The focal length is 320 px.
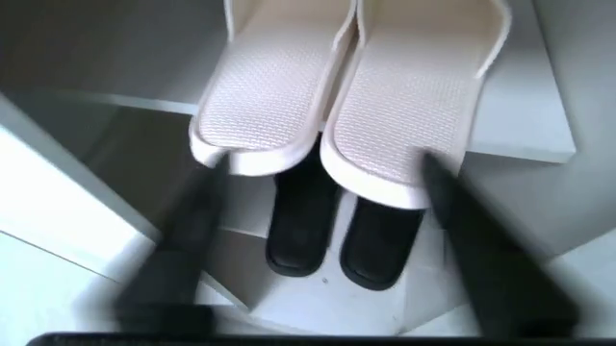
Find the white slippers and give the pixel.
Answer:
[269, 106]

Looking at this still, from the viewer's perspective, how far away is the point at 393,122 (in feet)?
0.58

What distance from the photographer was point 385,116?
179mm
